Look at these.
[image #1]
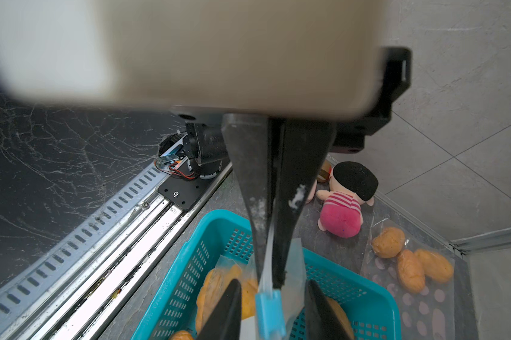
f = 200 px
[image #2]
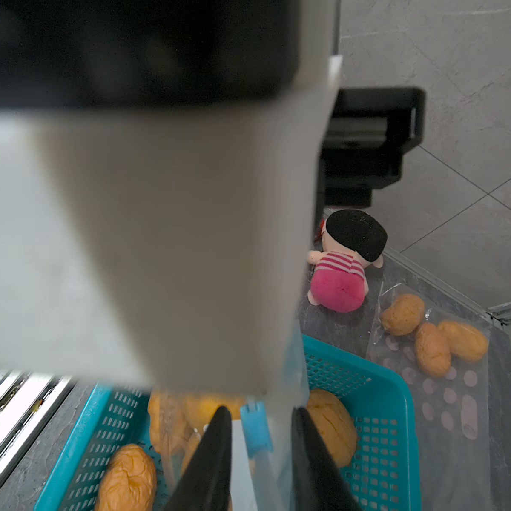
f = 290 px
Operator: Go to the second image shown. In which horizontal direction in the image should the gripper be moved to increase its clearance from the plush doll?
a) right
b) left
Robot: b
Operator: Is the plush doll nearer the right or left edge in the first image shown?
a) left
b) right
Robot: b
